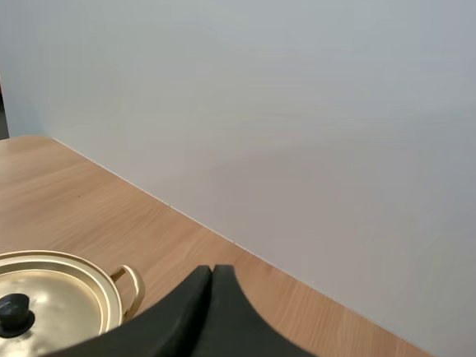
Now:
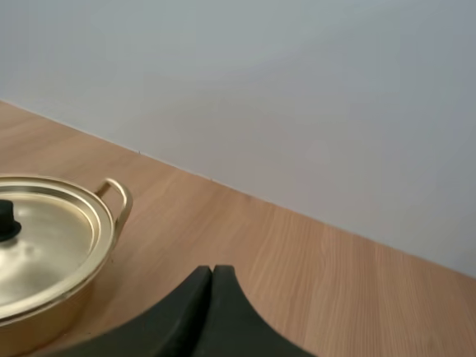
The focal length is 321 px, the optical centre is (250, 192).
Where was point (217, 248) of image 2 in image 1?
hidden
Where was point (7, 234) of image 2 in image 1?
[21, 329]
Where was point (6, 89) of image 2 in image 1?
[60, 131]
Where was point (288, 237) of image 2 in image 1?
[303, 321]
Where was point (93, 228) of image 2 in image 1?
[102, 317]
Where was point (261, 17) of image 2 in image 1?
[298, 102]
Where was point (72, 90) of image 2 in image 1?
[115, 140]
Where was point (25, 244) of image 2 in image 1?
[34, 339]
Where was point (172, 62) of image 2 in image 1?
[208, 131]
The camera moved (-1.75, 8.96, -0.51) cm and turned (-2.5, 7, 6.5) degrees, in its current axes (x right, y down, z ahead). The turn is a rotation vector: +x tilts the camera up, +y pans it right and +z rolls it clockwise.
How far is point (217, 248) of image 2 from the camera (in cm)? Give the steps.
Match in image 1: hidden, so can't triangulate
Estimated depth ≈ 40.8 cm
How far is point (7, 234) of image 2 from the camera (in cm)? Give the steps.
Match in image 1: (21, 329)
Lens distortion: small
Corrected for the turn = (21, 329) rotated by (2.5, -7, -6.5) degrees = (-20, 354)
Parallax in y = 354 − 234 = 120 px
Pixels from centre = 354 − 192 = 162 px
Depth = (focal length × move down − pixels from centre × move ahead) / parallax = (321 × 8.96 − 162 × (-0.51)) / 120 = (2876.16 − (-82.62)) / 120 = 2958.78 / 120 = 24.7 cm
